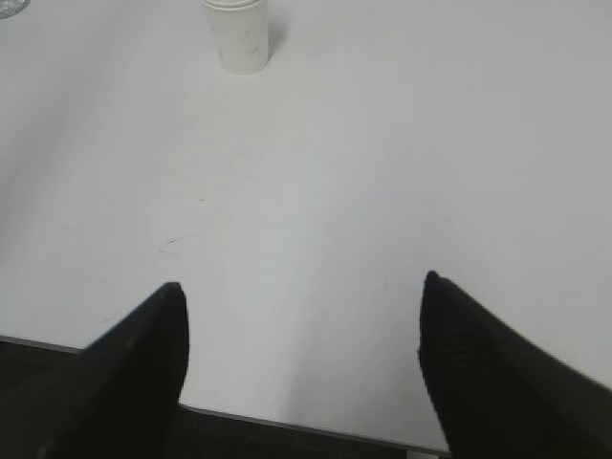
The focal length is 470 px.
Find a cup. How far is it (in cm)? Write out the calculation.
Location: (234, 35)
Opposite edges: (212, 37), (269, 37)
Size in pixels = 269 - 212 = 57 px
Actual size: about 5.7 cm
Depth = focal length * actual size / size in pixels = 470 * 5.7 / 57 = 47.0 cm
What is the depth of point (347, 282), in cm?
36.3
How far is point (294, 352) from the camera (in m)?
0.334
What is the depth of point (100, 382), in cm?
7.5
